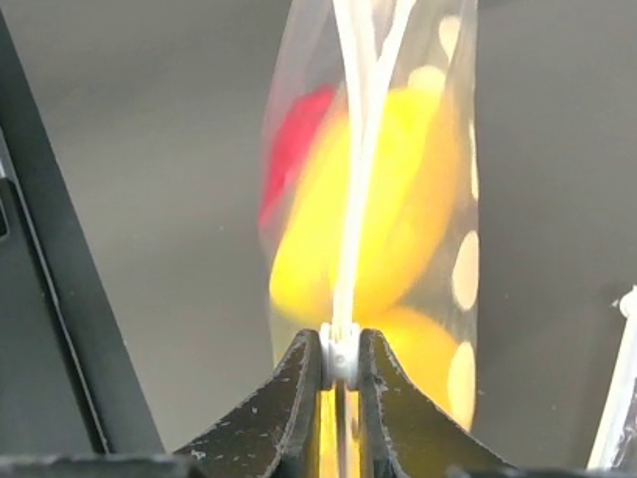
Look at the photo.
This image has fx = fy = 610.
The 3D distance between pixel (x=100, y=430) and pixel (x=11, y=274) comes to 13.2 centimeters.
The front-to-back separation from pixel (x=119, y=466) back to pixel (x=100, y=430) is 36.7 centimeters.
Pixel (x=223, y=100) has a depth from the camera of 48.2 centimeters.
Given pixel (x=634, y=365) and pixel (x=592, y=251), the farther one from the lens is pixel (x=592, y=251).
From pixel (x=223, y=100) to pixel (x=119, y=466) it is 46.8 centimeters.
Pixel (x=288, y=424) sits 8.8 centimeters from the camera.
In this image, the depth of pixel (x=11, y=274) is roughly 44.3 centimeters.
